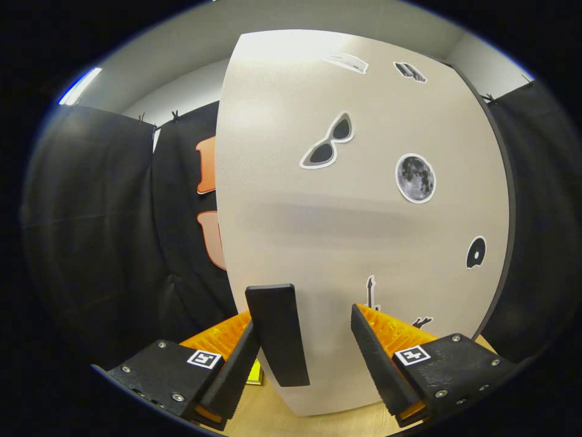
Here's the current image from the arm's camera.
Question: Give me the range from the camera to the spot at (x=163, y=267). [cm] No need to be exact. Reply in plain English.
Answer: Around 78 centimeters.

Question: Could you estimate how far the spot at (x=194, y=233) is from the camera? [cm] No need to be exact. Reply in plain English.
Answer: Roughly 80 centimeters.

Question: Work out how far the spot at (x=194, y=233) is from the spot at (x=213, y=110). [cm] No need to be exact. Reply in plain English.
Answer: They're about 69 centimeters apart.

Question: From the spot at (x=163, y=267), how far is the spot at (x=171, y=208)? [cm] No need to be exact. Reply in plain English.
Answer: It comes to 32 centimeters.

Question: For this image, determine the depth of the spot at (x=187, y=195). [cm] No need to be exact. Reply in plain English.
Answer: It's 81 centimeters away.

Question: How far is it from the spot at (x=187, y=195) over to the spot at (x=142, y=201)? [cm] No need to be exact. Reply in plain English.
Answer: Somewhere around 26 centimeters.

